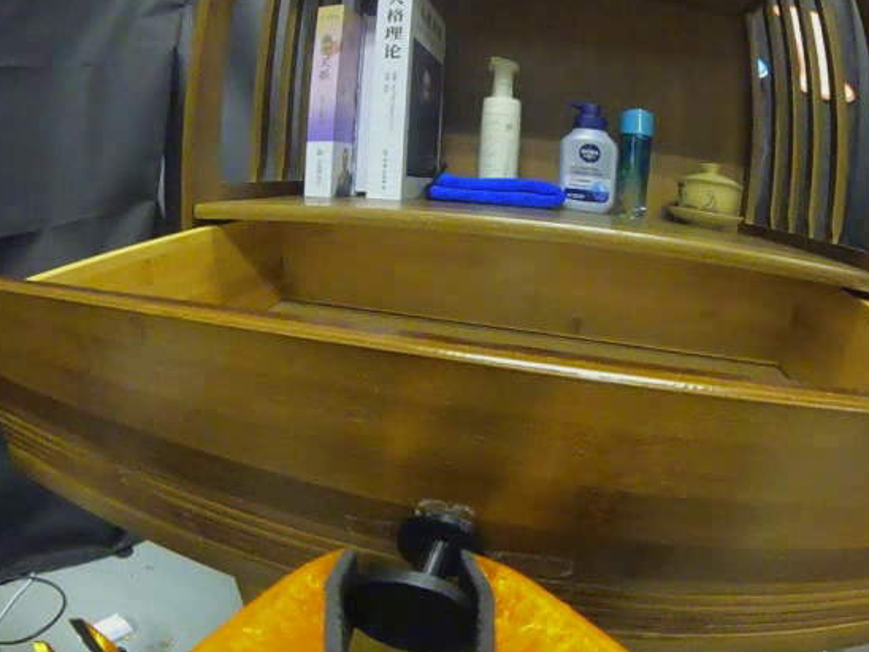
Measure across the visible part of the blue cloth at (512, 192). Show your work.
True span ~ 13.6 cm
Edges: (428, 187), (565, 196)
Apparent span = sqrt((565 - 428)**2 + (196 - 187)**2) = 137 px
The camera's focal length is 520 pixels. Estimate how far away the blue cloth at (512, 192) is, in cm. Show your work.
Depth = focal length * true span / apparent span = 520 * 13.6 / 137 = 51.6 cm
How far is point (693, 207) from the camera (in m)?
0.493
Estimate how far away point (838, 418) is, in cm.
10.1
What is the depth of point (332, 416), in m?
0.142
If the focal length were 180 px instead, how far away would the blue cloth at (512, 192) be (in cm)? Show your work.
Depth = focal length * true span / apparent span = 180 * 13.6 / 137 = 17.9 cm
